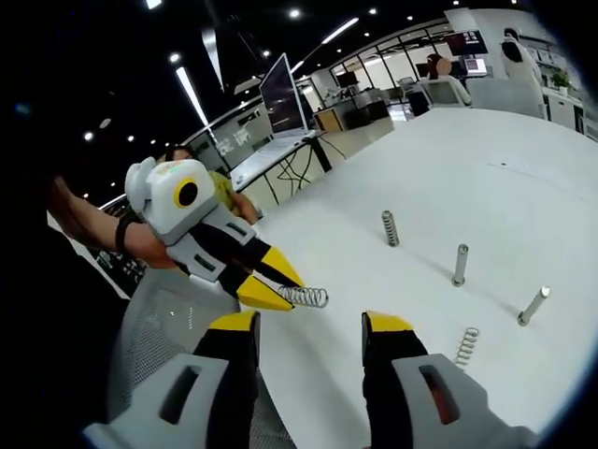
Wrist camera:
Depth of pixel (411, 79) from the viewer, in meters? Approx. 3.577 meters.
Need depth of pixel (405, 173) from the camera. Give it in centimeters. Approx. 40.7 centimeters.
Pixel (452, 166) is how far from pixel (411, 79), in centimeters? Approx. 554.9 centimeters.
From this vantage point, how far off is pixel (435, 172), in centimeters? Approx. 35.4 centimeters.
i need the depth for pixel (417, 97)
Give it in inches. Approx. 119.2 inches.
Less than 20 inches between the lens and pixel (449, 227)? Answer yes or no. Yes.
